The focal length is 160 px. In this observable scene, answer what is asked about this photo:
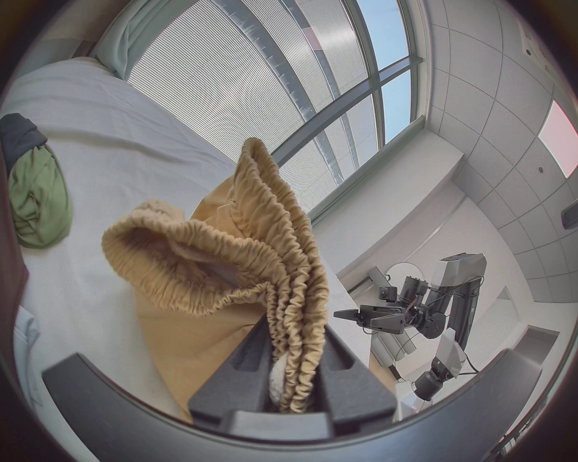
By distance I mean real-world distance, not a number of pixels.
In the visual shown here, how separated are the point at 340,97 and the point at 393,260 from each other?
2402mm

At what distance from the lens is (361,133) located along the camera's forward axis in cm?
157.3

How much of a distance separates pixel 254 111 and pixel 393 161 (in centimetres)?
200.8

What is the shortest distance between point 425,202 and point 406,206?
0.52 m

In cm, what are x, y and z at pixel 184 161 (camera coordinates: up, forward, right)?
(23.1, 42.5, -34.3)

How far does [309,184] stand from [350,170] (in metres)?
0.69

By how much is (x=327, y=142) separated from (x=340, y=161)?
37.6 centimetres

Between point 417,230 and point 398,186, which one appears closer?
point 398,186

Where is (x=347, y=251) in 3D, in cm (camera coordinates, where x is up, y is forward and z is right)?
(-26.2, 194.9, 75.8)

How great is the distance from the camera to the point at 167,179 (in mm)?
307

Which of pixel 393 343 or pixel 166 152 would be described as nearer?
pixel 166 152

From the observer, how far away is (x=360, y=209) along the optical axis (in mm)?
1978

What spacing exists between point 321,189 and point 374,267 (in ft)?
4.57

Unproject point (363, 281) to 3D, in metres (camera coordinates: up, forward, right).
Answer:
(-0.799, 2.271, 1.179)

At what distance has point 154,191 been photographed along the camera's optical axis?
250 mm

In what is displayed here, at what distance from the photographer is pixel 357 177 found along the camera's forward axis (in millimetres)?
1893

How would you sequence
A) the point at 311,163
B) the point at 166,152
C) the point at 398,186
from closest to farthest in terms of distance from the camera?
the point at 166,152
the point at 311,163
the point at 398,186

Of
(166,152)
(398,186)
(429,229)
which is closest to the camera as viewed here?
(166,152)

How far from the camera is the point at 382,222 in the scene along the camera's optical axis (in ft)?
6.00

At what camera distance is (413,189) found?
5.662 ft

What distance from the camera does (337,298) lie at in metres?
0.71

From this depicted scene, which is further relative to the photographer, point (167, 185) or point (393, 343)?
point (393, 343)

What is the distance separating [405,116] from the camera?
1.73m
